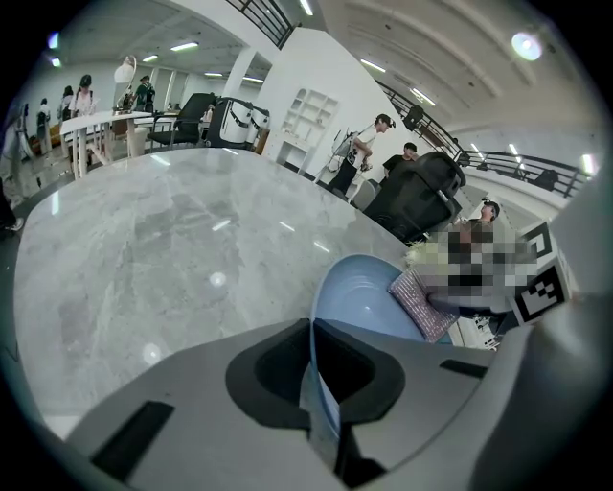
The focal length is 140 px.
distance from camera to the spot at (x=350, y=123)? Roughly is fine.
248 centimetres
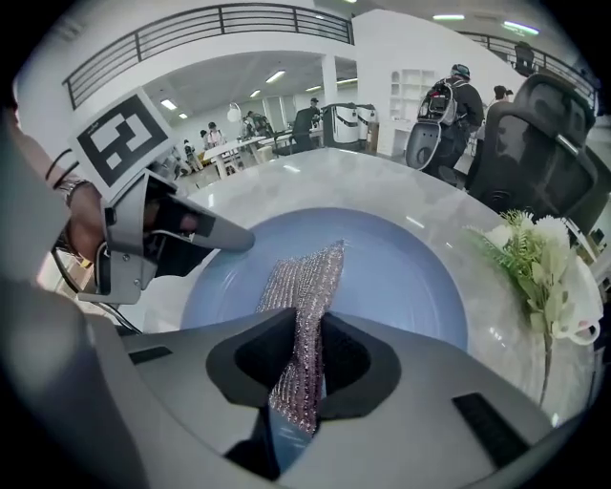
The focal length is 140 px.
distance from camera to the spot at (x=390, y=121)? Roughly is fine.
221 centimetres
